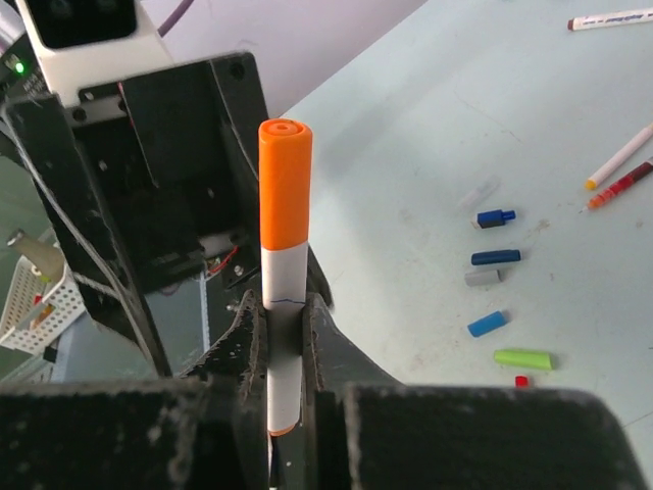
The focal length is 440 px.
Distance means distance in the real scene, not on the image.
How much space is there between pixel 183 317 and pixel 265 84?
18.87 inches

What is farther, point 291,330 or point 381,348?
point 381,348

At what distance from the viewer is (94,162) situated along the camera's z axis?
18.1 centimetres

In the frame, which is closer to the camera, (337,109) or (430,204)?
(430,204)

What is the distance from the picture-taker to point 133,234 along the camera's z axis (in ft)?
0.630

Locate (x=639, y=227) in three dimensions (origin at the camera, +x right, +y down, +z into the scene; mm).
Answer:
(254, -15, 378)

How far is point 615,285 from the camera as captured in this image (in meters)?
0.364

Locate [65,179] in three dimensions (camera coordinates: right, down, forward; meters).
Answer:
(-0.100, -0.025, 0.160)

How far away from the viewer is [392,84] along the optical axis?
2.221ft

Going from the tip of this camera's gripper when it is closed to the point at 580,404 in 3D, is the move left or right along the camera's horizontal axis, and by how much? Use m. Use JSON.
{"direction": "right", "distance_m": 0.033}

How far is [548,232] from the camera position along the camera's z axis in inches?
16.42

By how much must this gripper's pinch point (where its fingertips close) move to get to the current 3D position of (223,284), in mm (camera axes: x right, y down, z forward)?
(-137, 39, 481)

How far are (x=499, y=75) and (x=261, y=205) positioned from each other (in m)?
0.549

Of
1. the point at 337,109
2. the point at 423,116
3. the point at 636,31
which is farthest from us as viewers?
the point at 337,109

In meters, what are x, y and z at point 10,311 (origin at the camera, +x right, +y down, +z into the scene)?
(-0.658, 0.139, 0.855)

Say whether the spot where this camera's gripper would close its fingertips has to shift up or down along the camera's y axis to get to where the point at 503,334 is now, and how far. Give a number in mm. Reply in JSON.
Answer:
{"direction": "down", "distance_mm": 58}

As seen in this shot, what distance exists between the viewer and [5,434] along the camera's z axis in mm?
31

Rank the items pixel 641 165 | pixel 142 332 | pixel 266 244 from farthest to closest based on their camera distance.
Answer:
1. pixel 641 165
2. pixel 142 332
3. pixel 266 244

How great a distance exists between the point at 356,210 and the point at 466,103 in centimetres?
19.1

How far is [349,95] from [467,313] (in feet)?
1.469

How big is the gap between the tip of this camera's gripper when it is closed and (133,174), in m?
0.099

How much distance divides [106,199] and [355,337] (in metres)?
0.331

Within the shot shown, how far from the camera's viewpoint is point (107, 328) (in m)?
0.187

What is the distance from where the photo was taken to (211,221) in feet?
0.715

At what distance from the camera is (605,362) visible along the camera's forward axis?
1.110 feet

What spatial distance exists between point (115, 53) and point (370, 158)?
1.495 ft

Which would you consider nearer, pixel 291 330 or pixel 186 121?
pixel 291 330
